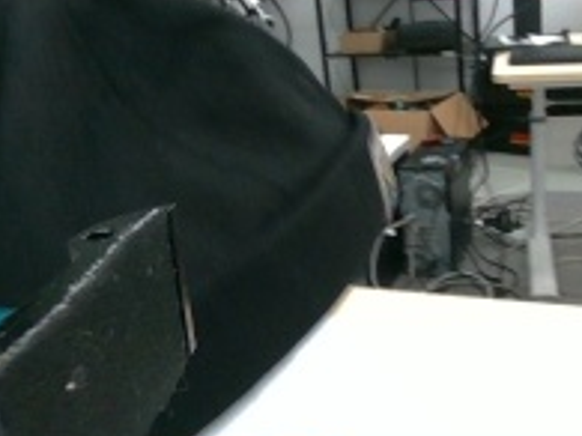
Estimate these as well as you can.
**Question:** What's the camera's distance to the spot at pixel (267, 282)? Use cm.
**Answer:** 18.3 centimeters

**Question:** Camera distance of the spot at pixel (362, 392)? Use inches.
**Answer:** 16.3 inches

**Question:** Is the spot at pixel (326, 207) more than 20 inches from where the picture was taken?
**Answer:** No

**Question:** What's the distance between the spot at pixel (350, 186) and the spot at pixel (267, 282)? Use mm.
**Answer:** 42 millimeters

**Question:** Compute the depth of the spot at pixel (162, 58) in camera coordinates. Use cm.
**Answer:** 20.5 centimeters

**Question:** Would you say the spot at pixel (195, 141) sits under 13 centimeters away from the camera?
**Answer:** No

